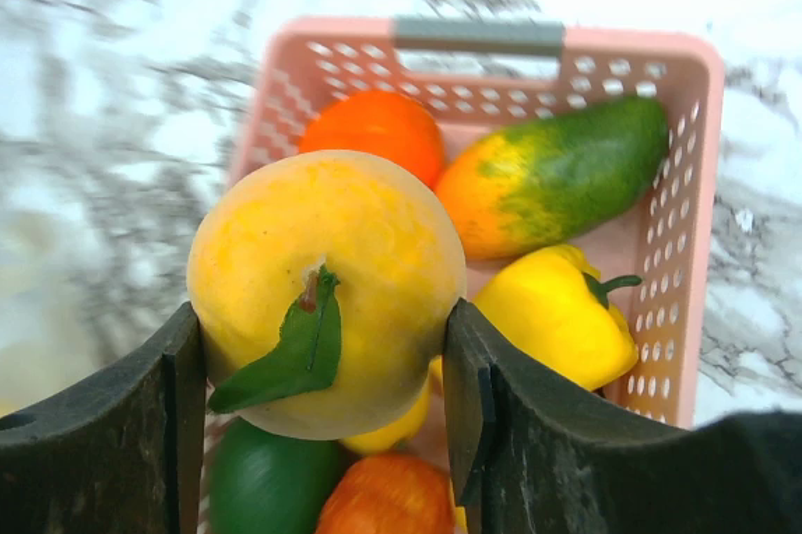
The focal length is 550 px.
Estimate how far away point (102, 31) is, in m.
0.425
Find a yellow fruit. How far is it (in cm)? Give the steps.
Position in the image: (344, 210)
Edge pixels: (201, 325), (464, 261)
Span in pixels = √((464 - 201)² + (325 - 261)²) = 271 px
Real span ≈ 6.5 cm
Distance = focal length × real span / span in pixels = 550 × 6.5 / 271 = 13.2 cm
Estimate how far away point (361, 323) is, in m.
0.119
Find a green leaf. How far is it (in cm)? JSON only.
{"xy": [303, 361], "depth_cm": 11.3}
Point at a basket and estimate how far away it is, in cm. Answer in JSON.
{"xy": [322, 59], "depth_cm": 30.0}
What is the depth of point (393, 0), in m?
0.368
